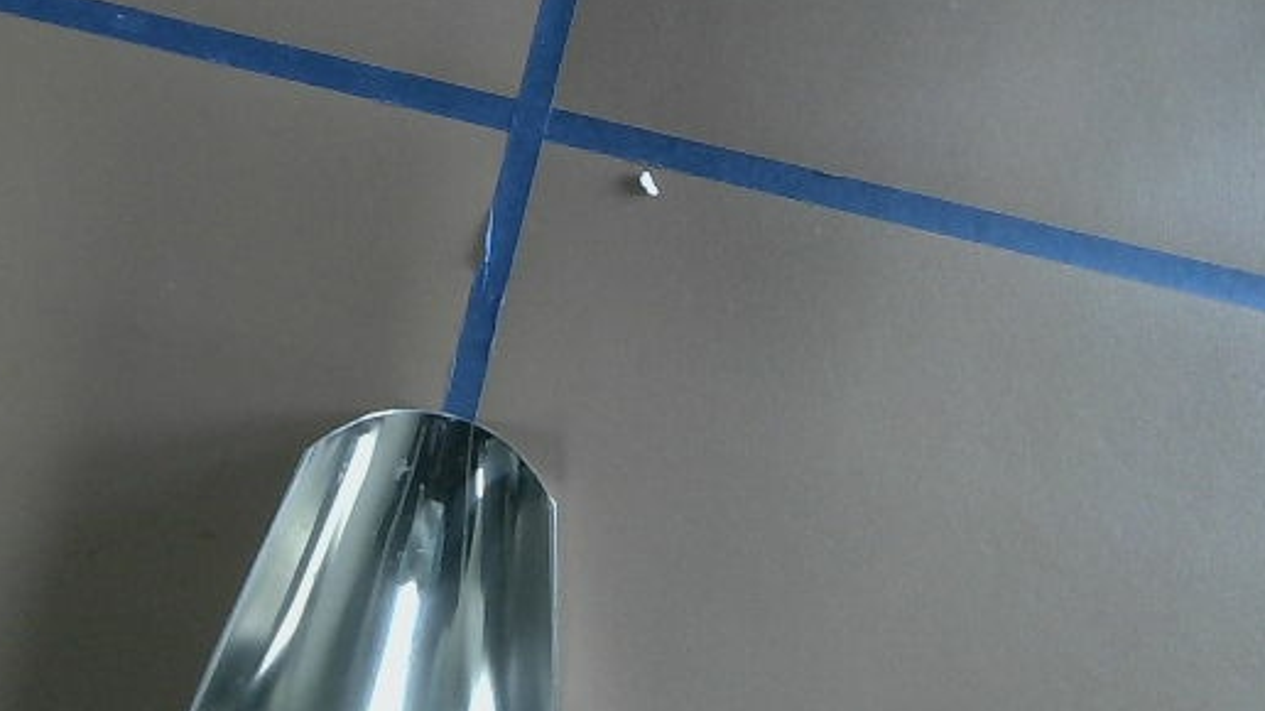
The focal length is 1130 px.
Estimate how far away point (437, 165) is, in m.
0.331
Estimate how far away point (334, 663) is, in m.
0.301
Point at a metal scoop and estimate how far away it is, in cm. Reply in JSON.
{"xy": [383, 663], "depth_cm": 30.3}
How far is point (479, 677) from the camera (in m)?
0.308
